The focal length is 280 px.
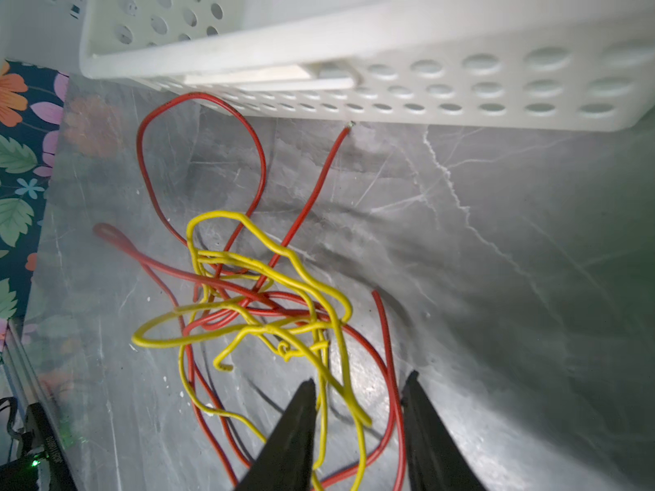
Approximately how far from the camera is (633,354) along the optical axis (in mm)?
86

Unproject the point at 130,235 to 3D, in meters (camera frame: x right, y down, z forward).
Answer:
(-0.204, -0.010, 0.308)

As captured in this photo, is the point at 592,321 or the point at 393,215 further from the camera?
the point at 393,215

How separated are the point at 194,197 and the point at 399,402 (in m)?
0.215

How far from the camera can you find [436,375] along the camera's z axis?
12.4cm

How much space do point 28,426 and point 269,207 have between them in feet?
1.587

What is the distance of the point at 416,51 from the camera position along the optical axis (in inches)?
2.61

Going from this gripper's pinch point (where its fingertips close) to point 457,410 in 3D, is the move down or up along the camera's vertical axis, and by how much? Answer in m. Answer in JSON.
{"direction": "down", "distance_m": 0.019}

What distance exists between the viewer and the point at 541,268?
4.03 inches

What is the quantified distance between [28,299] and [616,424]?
74.9 centimetres

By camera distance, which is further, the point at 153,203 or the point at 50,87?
the point at 50,87

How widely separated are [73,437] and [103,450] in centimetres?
8.0

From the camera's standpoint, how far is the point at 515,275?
107 mm

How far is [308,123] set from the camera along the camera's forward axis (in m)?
0.176

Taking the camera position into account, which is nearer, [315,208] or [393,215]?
[393,215]

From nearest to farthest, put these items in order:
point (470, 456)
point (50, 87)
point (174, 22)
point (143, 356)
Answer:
point (470, 456)
point (174, 22)
point (143, 356)
point (50, 87)

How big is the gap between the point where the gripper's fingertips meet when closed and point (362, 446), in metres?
0.056

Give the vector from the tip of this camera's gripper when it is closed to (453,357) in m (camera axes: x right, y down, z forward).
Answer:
(0.047, -0.002, 0.024)

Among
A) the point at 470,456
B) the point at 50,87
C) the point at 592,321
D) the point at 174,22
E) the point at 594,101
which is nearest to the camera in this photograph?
the point at 594,101

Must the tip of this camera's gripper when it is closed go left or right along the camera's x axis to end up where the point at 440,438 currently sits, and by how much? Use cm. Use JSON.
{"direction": "right", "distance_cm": 1.8}

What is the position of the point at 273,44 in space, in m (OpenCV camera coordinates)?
(-0.015, -0.053, 0.078)

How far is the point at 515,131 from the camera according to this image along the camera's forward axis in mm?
109

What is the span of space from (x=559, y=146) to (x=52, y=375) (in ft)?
1.935

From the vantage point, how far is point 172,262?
0.257m

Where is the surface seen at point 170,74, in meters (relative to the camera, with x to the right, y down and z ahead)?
(-0.062, -0.064, 0.114)

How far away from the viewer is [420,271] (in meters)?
0.130

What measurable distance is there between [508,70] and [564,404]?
11.1 cm
